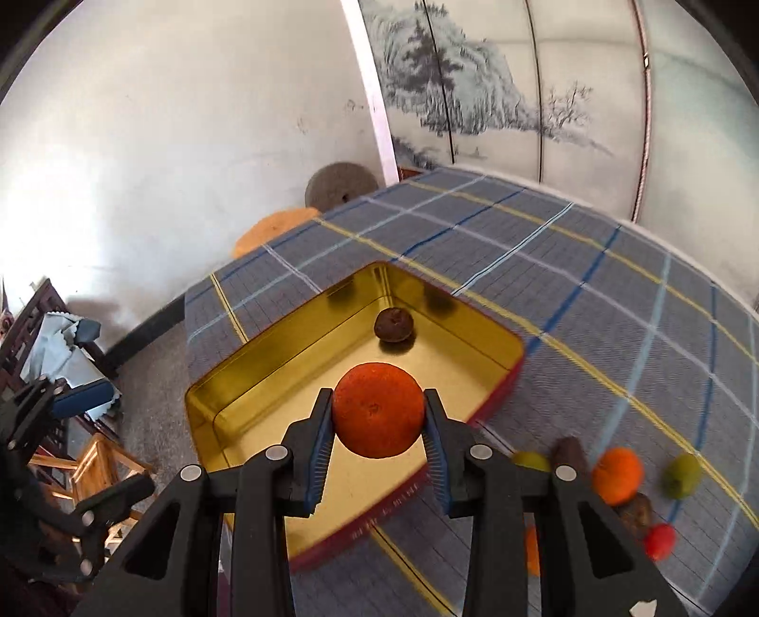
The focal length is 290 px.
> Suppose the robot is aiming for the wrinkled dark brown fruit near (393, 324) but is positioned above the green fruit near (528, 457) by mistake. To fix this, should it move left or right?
left
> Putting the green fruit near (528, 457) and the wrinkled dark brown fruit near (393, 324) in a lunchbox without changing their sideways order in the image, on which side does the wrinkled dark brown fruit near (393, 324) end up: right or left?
left
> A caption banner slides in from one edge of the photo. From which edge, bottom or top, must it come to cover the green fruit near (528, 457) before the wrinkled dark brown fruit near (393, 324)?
bottom
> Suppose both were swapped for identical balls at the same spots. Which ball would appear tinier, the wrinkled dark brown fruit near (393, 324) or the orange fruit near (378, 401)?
the wrinkled dark brown fruit
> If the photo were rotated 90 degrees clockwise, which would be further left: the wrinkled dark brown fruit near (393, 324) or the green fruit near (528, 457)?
the green fruit
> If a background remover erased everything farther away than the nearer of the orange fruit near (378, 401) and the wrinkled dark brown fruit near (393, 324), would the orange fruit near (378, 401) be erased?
no
